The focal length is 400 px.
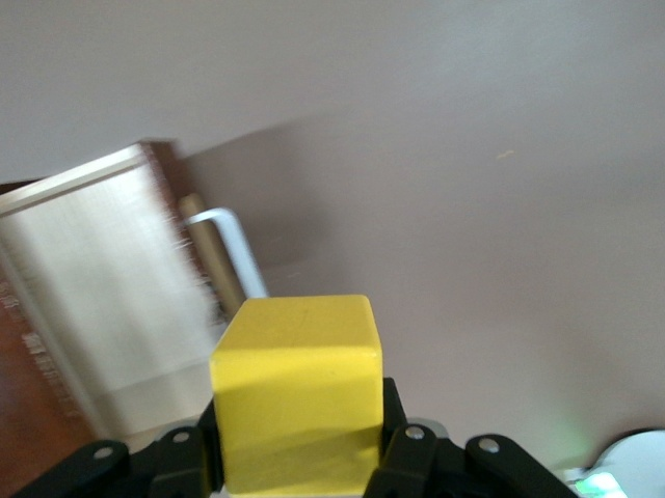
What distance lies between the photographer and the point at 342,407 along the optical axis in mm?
115

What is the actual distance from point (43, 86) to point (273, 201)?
0.33 m

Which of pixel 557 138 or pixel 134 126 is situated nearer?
pixel 557 138

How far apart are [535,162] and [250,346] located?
0.48 m

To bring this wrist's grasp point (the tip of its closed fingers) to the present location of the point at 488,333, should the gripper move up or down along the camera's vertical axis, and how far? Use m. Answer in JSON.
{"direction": "down", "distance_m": 0.056}

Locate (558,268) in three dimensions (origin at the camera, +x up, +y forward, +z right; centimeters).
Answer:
(-2.3, 52.5, 29.4)

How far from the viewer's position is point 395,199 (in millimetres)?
517

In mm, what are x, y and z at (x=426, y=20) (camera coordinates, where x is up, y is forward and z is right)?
(264, 457, 105)

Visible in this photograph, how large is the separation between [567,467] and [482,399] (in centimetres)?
18.0

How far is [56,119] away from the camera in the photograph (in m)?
0.52

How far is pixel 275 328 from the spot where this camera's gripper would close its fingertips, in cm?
4.8

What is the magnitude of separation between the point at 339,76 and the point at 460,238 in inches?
9.99

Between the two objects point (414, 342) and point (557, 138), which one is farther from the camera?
point (414, 342)

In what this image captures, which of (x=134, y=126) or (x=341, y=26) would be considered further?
(x=134, y=126)

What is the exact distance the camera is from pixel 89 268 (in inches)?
17.77

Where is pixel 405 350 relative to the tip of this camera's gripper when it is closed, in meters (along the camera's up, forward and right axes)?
(-0.083, 0.410, 0.112)

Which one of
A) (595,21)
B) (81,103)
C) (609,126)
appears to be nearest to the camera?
(595,21)

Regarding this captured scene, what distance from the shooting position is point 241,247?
0.42 m

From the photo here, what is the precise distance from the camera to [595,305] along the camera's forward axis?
53.6cm

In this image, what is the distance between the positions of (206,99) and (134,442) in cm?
44.7

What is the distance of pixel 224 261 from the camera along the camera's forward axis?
424 mm

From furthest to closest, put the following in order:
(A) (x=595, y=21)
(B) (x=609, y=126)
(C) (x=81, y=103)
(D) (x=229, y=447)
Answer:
(C) (x=81, y=103) → (B) (x=609, y=126) → (A) (x=595, y=21) → (D) (x=229, y=447)

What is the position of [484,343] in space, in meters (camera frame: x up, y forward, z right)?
(-0.131, 0.563, 0.210)

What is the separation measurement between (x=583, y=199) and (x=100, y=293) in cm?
59.2

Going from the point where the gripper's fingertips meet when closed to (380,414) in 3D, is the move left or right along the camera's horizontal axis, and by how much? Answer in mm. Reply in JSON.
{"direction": "right", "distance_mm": 24}

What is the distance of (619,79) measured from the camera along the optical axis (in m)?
0.46

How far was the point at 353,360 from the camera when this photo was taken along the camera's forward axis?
113mm
